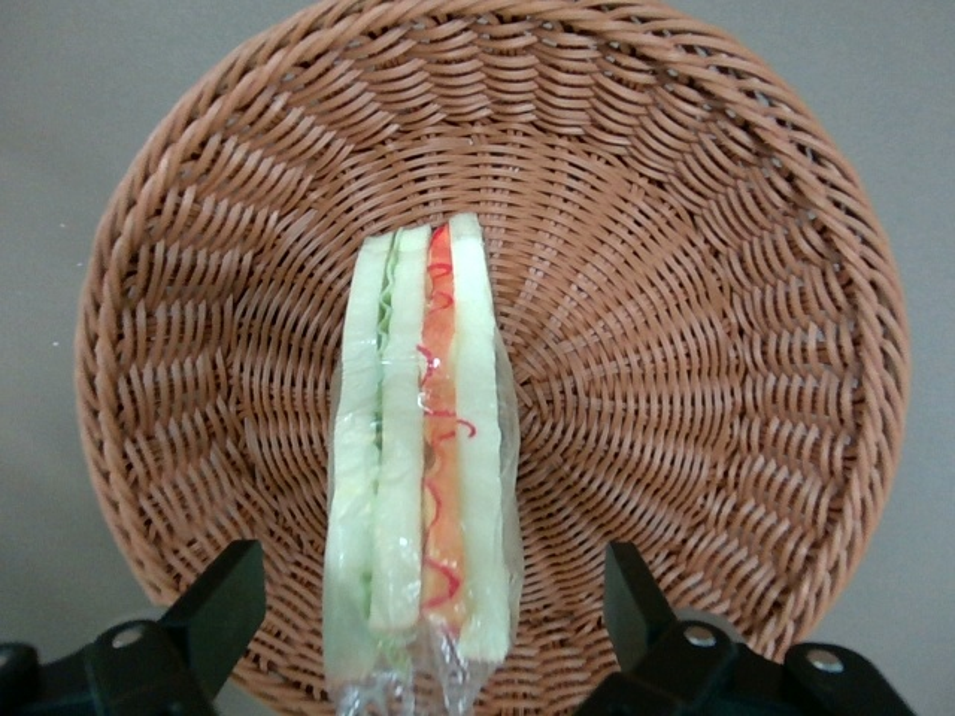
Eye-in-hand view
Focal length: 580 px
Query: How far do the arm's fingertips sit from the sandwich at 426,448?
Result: 0.029 m.
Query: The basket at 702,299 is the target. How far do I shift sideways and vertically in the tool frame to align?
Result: Right 0.102 m, up 0.067 m.
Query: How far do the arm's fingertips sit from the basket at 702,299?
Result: 0.147 m.
